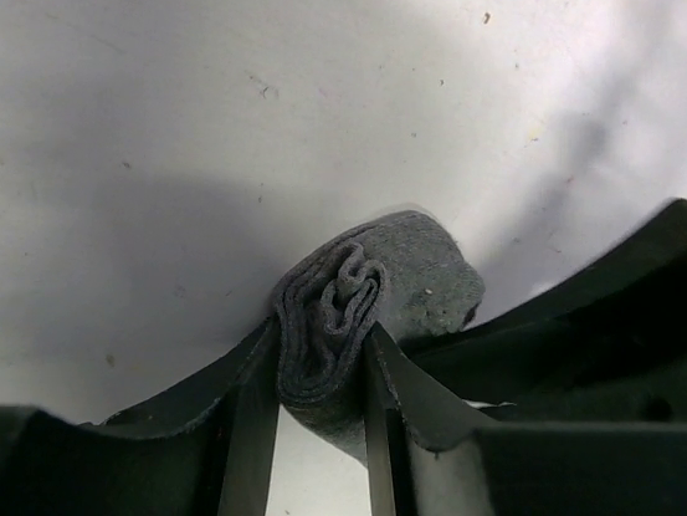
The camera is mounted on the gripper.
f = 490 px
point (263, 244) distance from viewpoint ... 0.135 m
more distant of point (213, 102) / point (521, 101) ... Point (521, 101)
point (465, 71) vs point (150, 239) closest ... Point (150, 239)
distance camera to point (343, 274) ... 0.140 m
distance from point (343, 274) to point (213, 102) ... 0.058 m
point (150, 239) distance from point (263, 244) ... 0.031 m
